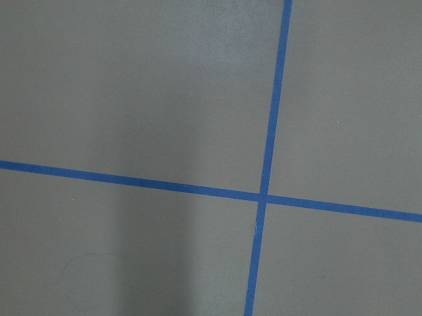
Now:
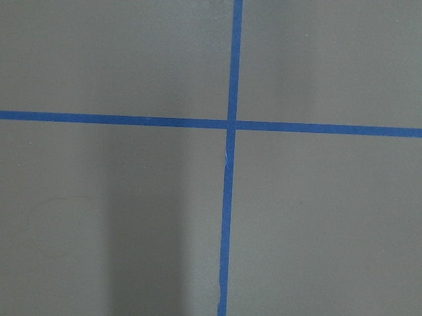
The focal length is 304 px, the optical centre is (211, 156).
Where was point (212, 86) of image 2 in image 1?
[248, 161]
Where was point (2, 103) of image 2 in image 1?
[49, 159]
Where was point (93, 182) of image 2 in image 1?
[128, 242]
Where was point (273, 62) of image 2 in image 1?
[305, 143]
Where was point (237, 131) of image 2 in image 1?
[267, 204]
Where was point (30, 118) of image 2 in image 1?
[75, 176]
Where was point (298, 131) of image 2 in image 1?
[324, 209]
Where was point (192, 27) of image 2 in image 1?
[234, 105]
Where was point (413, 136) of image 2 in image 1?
out of view
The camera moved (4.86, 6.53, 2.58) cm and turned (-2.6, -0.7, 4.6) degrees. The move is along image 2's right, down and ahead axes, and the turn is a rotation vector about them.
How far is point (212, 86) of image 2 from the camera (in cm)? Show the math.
Match in image 1: (248, 161)
Lens distortion: small
Without the rotation = (248, 161) rotated by (2.6, 0.7, -4.6) degrees = (252, 144)
Disparity in y = 144 - 86 = 58 px
Pixels from centre = 144 - 156 = -12 px
Depth = (focal length * move down - pixels from centre * move ahead) / disparity = (304 * 6.53 - (-12) * 2.58) / 58 = (1985.12 - (-30.96)) / 58 = 2016.08 / 58 = 34.8 cm
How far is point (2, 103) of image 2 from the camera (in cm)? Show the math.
Match in image 1: (49, 159)
Lens distortion: small
Without the rotation = (49, 159) rotated by (2.6, 0.7, -4.6) degrees = (54, 158)
Disparity in y = 158 - 103 = 55 px
Pixels from centre = 158 - 156 = 2 px
Depth = (focal length * move down - pixels from centre * move ahead) / disparity = (304 * 6.53 - 2 * 2.58) / 55 = (1985.12 - 5.16) / 55 = 1979.96 / 55 = 36.0 cm
